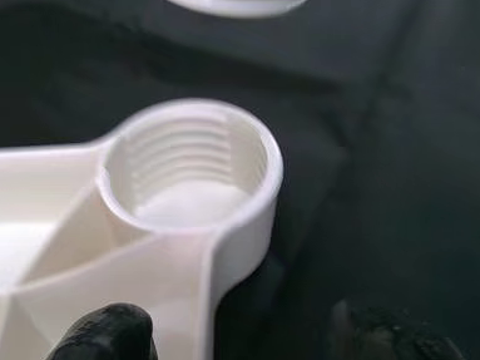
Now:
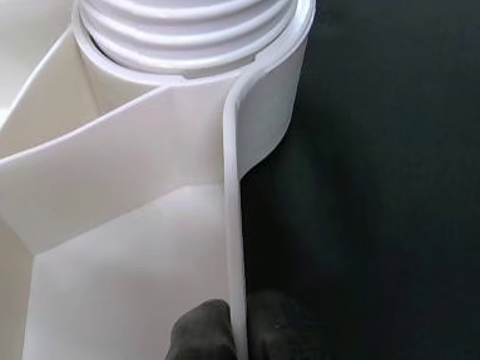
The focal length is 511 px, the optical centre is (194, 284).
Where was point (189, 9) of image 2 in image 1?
[185, 167]
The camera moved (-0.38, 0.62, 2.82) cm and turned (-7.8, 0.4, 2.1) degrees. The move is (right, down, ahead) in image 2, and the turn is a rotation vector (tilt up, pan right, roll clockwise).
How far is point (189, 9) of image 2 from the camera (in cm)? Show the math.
Same point in image 1: (185, 167)
Lens distortion: small
Without the rotation = (185, 167) rotated by (7.8, -0.4, -2.1) degrees = (175, 91)
Disparity in y = 91 - 9 = 82 px
Pixels from centre = 91 - 284 = -193 px
Depth = (focal length * move down - pixels from centre * move ahead) / disparity = (511 * 0.62 - (-193) * 2.82) / 82 = (316.82 - (-544.26)) / 82 = 861.08 / 82 = 10.5 cm
